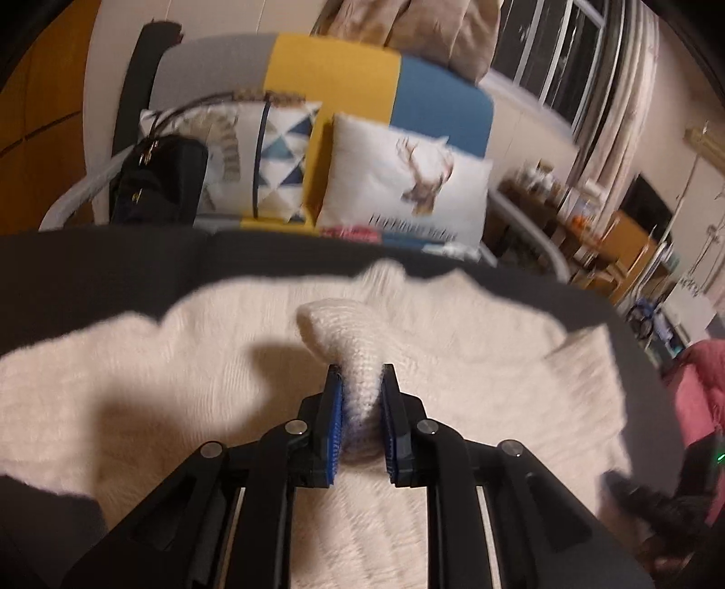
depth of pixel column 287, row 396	16 cm
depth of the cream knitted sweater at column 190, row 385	15 cm
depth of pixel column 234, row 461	6 cm
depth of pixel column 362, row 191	66 cm
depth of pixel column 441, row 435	7 cm
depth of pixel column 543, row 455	17 cm
